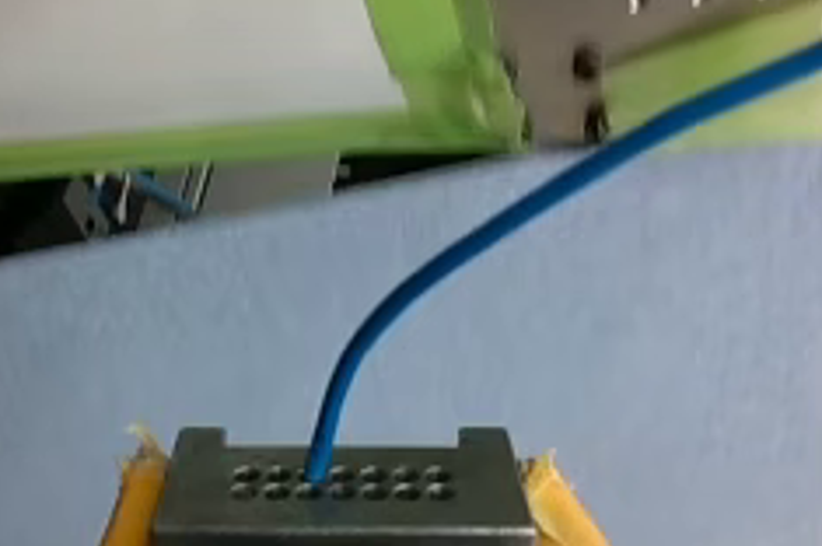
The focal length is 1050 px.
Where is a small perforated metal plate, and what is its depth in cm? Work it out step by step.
Position in the image: (414, 530)
Edge pixels: (159, 516), (529, 516)
Size in the image = 529 − 159 = 370 px
True size ≈ 4.0 cm
Depth = focal length × true size / size in the image = 1050 × 4.0 / 370 = 11.4 cm
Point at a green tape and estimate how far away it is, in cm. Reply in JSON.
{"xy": [687, 68], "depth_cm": 37.2}
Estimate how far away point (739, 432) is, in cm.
55.4
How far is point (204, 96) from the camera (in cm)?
44.6
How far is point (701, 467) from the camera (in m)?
0.58
